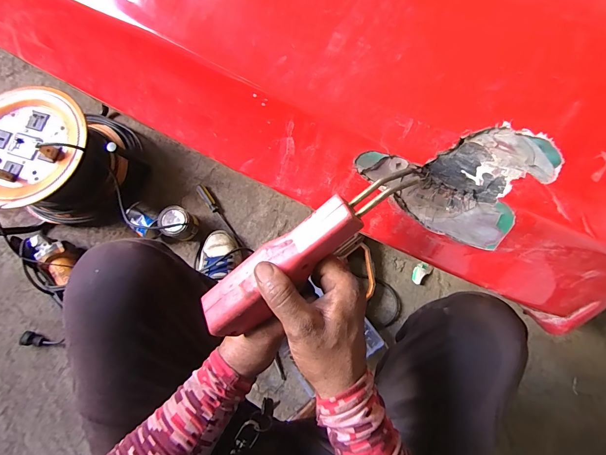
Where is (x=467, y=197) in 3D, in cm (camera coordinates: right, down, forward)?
(14.3, -2.6, 27.6)

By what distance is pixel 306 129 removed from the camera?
0.927 ft

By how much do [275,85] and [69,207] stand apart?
805 mm

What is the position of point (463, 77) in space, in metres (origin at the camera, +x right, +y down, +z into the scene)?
(0.121, -0.113, 0.237)

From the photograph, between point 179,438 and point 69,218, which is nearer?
point 179,438

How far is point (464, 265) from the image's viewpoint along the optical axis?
33.2cm

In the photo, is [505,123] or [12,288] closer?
[505,123]

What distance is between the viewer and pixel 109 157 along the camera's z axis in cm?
84.0

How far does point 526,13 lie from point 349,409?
31.2cm

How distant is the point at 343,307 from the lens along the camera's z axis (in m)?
0.266

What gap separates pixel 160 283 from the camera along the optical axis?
37.4 centimetres

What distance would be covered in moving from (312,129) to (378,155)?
0.062m

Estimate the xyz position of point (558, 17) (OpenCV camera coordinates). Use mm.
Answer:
(175, -143, 211)

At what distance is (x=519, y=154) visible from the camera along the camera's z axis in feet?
0.827

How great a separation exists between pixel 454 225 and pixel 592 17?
0.575 feet

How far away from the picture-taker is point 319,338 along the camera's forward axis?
25.3 centimetres

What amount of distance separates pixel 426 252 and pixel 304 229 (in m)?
0.140

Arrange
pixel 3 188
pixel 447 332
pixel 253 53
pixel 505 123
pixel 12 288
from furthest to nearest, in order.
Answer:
1. pixel 12 288
2. pixel 3 188
3. pixel 447 332
4. pixel 253 53
5. pixel 505 123

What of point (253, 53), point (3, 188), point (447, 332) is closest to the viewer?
point (253, 53)

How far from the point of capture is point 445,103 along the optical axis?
24.6 cm

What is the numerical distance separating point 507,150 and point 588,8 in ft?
0.331

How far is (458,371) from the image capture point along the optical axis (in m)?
0.342

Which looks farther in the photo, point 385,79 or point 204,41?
point 204,41
